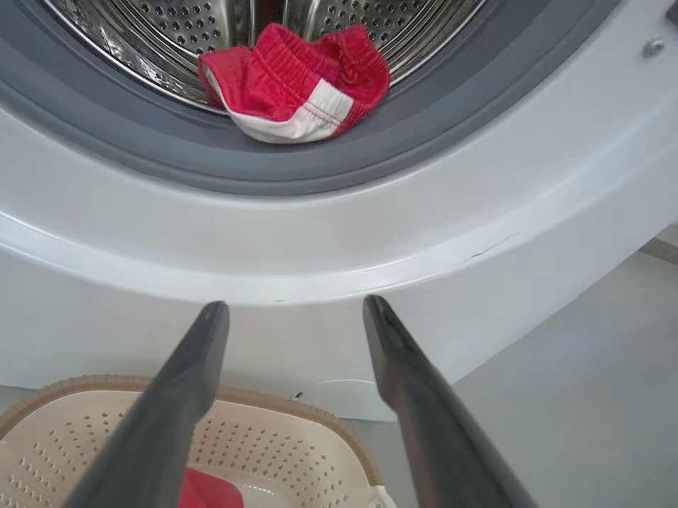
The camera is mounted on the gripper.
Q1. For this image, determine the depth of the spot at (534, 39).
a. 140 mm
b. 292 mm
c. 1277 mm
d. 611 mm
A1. a

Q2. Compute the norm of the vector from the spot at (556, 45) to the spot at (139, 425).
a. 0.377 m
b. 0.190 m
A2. b

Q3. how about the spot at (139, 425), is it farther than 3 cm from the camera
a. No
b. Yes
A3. b

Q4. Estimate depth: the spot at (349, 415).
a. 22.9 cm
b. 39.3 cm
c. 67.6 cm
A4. b

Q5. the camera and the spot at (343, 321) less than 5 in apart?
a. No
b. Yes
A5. a

